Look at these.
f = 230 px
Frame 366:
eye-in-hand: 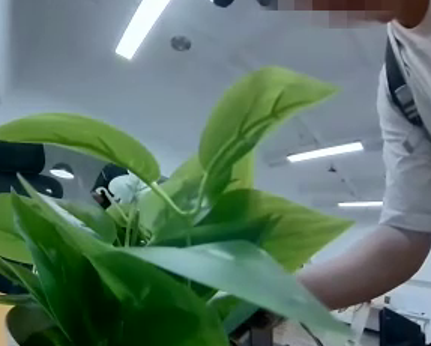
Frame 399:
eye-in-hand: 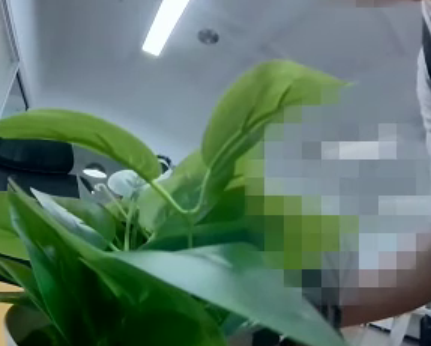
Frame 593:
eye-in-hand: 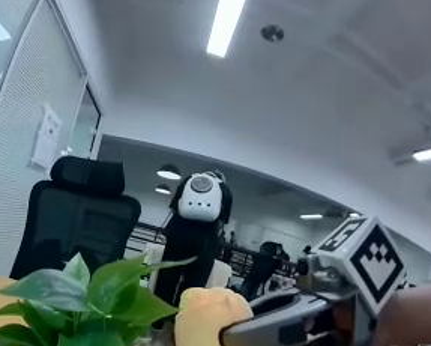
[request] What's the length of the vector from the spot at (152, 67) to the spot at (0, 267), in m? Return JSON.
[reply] {"answer_m": 3.44}
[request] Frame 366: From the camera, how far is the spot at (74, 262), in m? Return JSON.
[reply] {"answer_m": 0.08}
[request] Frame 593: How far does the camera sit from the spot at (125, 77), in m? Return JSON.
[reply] {"answer_m": 3.46}
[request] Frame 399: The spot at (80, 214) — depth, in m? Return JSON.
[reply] {"answer_m": 0.10}
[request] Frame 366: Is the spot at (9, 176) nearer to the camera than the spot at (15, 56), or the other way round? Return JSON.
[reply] {"answer": "spot at (9, 176)"}
